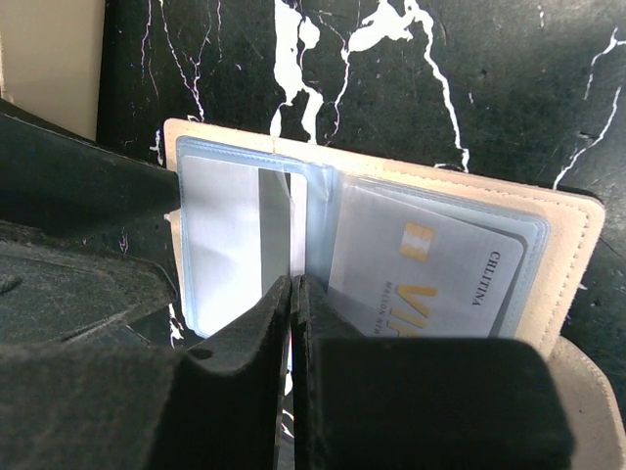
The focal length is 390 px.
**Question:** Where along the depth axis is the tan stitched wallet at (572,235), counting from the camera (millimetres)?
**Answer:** 98 mm

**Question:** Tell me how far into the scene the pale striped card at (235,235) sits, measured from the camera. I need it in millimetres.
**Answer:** 156 mm

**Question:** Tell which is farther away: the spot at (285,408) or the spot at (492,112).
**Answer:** The spot at (492,112)

